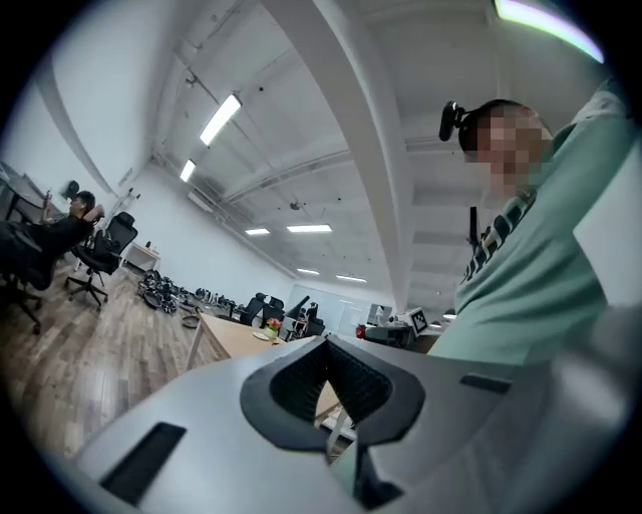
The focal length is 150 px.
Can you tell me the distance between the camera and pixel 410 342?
0.320 meters

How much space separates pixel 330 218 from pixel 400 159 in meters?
2.880

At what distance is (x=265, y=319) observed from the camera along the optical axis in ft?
8.237

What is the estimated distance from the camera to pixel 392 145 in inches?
40.83

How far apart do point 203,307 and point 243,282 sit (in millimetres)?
2273

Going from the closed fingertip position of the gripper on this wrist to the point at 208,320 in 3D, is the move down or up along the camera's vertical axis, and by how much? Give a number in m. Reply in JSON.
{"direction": "down", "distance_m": 0.430}

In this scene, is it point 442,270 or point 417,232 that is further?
point 442,270

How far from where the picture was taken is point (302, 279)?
725.1 cm

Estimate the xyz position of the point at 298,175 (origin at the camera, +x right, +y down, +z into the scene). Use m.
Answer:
(-0.501, -1.702, 2.747)

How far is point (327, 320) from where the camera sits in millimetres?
5872

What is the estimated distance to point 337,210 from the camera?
373.5 centimetres

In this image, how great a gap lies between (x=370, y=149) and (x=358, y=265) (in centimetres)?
584.2

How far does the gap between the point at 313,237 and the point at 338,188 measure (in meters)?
2.697

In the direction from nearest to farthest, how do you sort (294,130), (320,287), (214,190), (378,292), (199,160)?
1. (294,130)
2. (199,160)
3. (214,190)
4. (378,292)
5. (320,287)

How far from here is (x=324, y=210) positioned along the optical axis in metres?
3.867

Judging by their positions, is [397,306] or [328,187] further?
[397,306]

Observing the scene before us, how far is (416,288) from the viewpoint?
5.599 meters

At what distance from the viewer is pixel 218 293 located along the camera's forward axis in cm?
504.0

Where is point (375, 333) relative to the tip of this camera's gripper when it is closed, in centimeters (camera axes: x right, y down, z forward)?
(11.2, 11.6, 21.1)

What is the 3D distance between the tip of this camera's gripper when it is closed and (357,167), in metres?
1.173

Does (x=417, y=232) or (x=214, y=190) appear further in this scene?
(x=214, y=190)

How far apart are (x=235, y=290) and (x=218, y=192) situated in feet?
12.442

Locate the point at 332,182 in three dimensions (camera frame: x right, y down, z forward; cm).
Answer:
(18.3, -163.6, 293.3)

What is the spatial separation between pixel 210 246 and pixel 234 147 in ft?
12.256

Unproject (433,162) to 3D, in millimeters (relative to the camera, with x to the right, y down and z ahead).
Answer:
(1721, -1546, 1808)

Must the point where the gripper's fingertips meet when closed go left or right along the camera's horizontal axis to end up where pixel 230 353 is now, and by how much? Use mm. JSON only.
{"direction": "left", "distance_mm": 509}

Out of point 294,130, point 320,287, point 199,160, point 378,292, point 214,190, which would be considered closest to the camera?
point 294,130
